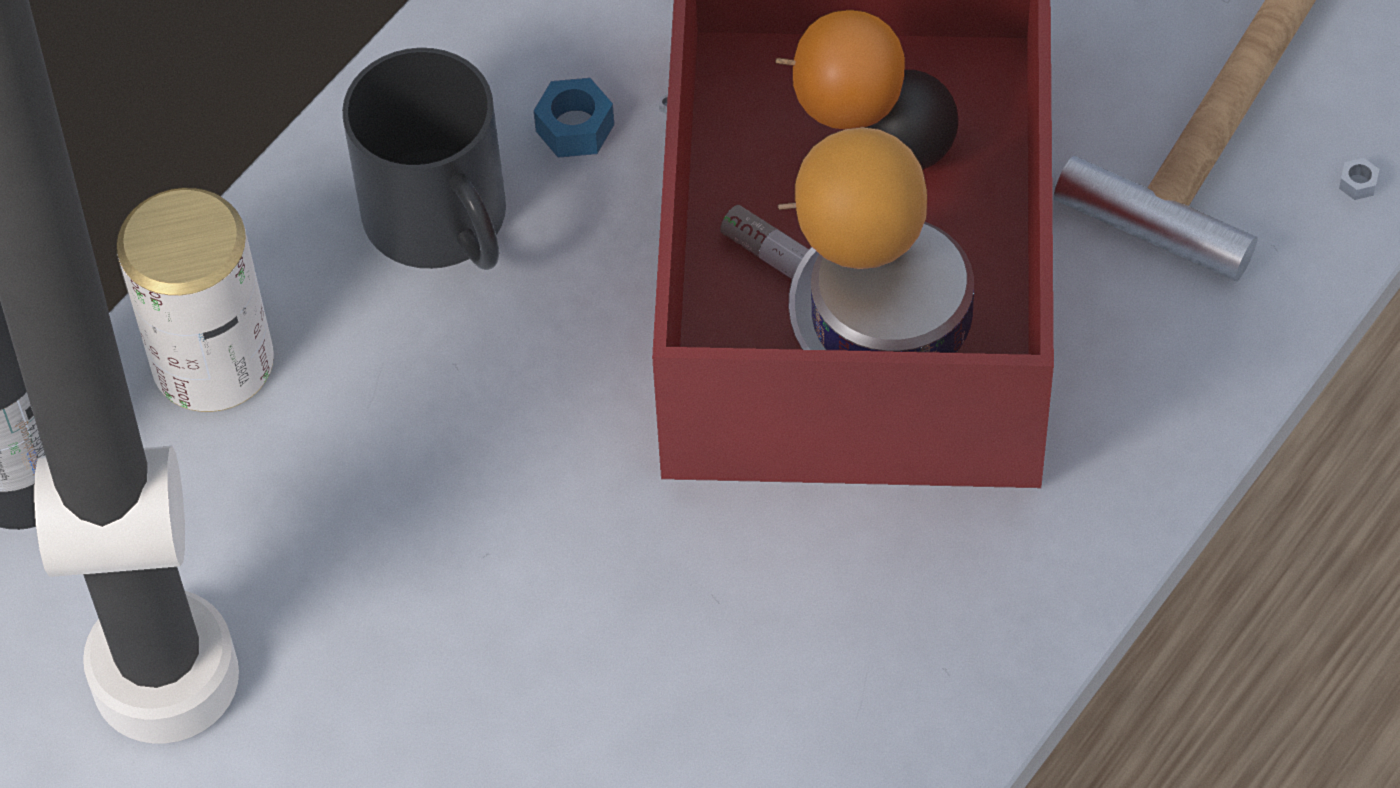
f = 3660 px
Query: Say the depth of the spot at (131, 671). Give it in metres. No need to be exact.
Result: ~1.8m
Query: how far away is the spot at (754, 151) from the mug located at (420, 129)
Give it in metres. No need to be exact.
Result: ~0.2m
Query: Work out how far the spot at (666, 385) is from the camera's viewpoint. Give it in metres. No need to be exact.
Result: ~1.8m
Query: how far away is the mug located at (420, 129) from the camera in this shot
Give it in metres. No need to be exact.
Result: ~2.0m
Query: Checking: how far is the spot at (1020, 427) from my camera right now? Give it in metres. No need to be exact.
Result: ~1.9m
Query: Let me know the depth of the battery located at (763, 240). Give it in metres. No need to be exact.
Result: ~2.0m
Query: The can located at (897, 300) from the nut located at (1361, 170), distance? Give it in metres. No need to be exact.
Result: ~0.3m
